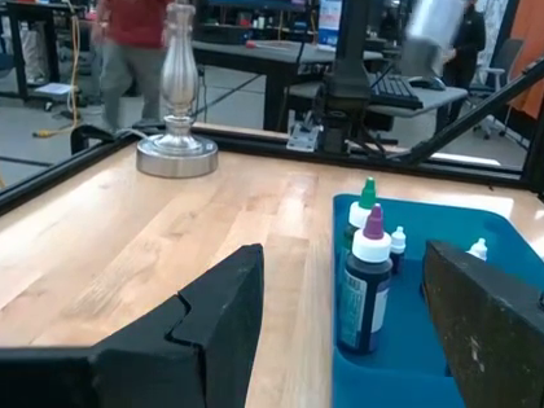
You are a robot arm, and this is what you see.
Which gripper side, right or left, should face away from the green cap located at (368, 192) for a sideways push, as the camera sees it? left
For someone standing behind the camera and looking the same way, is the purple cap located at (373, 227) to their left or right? right
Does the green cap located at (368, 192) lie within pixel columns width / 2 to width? yes
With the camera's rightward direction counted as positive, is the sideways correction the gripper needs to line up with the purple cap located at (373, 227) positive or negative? positive
